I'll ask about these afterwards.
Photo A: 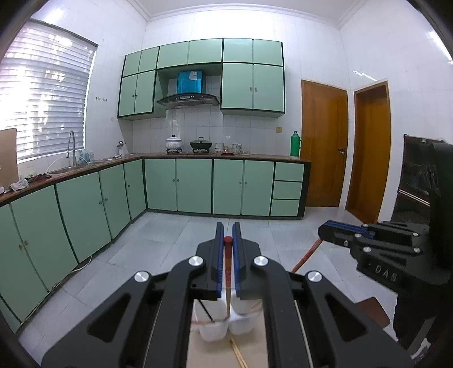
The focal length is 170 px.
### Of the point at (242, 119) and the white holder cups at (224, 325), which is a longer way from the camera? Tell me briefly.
Farther: the point at (242, 119)

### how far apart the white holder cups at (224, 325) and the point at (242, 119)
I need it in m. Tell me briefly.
Best guess: 2.47 m.

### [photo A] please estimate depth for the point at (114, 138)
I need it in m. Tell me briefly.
The point at (114, 138) sits about 2.05 m away.

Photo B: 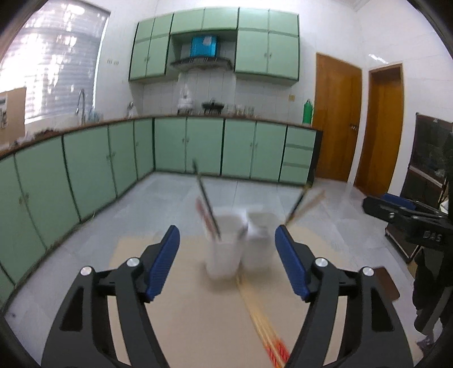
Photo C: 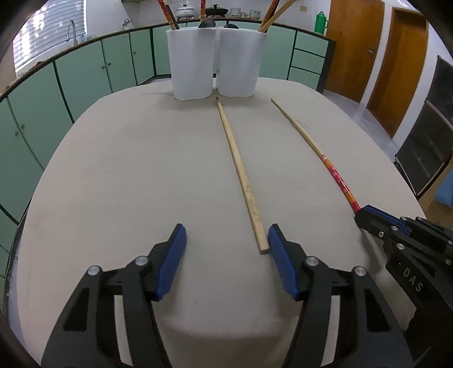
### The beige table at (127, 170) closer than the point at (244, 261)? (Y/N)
N

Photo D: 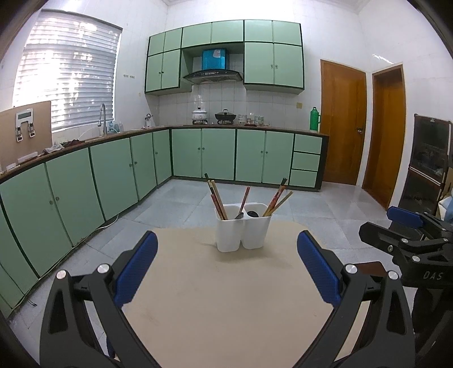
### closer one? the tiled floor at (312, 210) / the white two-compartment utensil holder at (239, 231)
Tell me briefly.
The white two-compartment utensil holder is nearer the lens.

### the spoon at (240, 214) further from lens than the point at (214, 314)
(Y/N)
Y

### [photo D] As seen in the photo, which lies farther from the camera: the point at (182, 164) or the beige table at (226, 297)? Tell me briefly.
The point at (182, 164) is farther.

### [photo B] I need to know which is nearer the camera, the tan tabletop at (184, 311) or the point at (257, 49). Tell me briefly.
The tan tabletop at (184, 311) is the nearer one.

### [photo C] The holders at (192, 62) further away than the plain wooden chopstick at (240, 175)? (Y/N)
Y

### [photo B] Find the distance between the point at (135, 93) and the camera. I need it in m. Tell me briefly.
About 2.16 m.

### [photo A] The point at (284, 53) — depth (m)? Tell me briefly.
2.05 m or so.

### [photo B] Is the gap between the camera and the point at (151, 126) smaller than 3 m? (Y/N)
Y

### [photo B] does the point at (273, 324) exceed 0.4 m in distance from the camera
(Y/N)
N

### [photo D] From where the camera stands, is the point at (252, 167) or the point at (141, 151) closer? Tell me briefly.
The point at (141, 151) is nearer the lens.

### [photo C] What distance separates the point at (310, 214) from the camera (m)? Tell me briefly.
I'd estimate 0.13 m.

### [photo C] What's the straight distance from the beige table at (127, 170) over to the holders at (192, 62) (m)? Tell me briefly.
0.17 m

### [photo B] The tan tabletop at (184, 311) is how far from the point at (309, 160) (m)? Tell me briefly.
Best guess: 2.09 m.

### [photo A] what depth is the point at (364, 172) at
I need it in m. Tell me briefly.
Estimated at 2.16 m.

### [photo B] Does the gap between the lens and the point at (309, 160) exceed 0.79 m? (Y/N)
Y

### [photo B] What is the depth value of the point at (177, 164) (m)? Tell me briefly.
The depth is 2.22 m.

